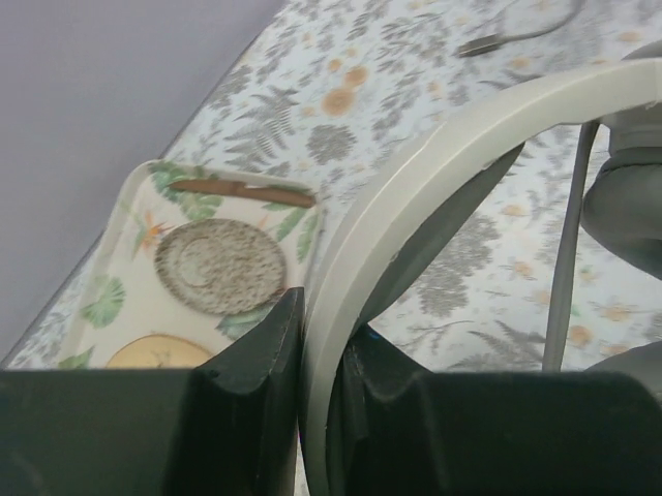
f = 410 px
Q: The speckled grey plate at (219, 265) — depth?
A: about 19.5 in
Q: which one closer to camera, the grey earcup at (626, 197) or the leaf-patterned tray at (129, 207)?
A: the grey earcup
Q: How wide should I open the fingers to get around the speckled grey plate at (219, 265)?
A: about 6.4 in
